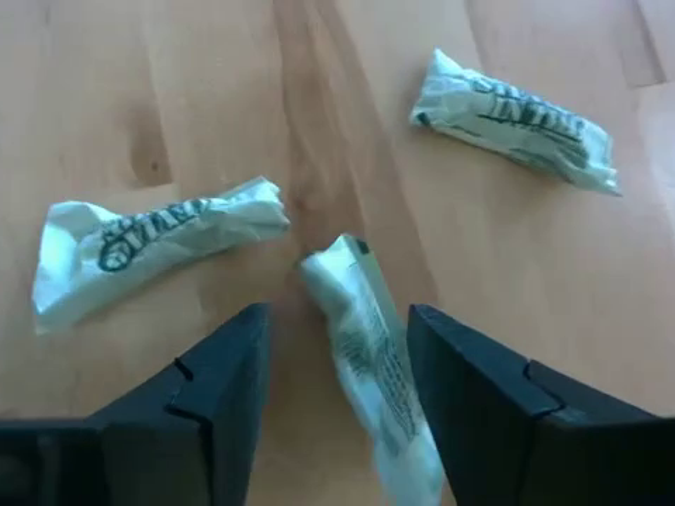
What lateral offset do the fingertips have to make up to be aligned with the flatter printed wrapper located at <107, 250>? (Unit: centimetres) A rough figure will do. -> Left by 5 centimetres
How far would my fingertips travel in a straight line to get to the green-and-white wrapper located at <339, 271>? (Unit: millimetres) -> 15 millimetres
